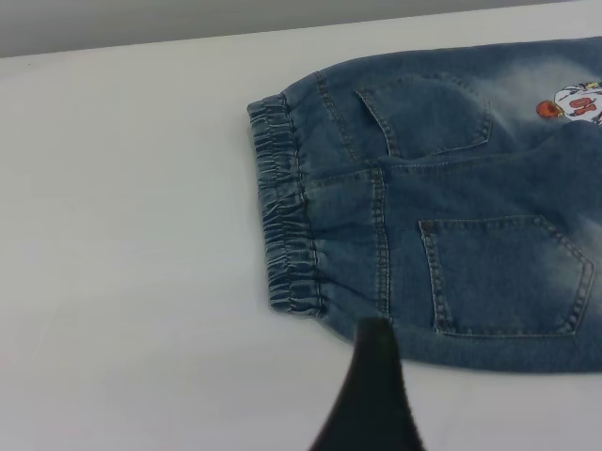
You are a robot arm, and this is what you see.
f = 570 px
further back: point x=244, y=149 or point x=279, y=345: point x=244, y=149
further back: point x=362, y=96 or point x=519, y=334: point x=362, y=96
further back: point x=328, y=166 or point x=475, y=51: point x=475, y=51
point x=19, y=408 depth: 43.9 cm
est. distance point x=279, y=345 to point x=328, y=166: 18.6 cm
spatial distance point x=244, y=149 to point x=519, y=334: 32.0 cm
